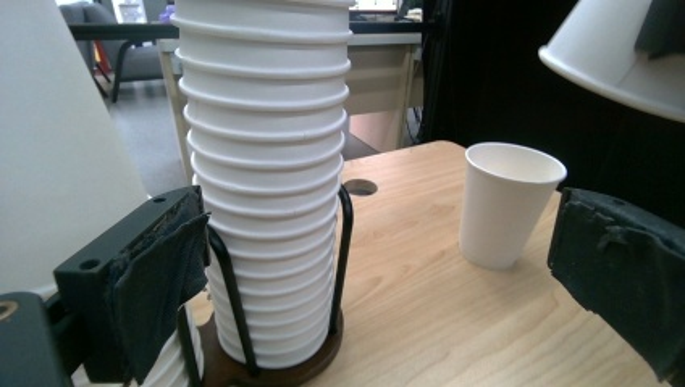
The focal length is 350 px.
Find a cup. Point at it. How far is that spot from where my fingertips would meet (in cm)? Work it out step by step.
Where the fingertips would meet: pixel (372, 216), depth ≈ 11.4 cm
Cup: pixel (498, 205), depth ≈ 31.5 cm
Ahead = object depth - fingertip depth = 31.5 - 11.4 = 20.1 cm
Right of the fingertips ≈ 13.1 cm
Down from the fingertips ≈ 0.3 cm
Distance = √(ahead² + right² + down²) = √(20.1² + 13.1² + 0.3²) = 24.0 cm
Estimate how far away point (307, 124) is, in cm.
16.7
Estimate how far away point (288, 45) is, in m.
0.15
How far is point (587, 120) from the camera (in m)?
1.10
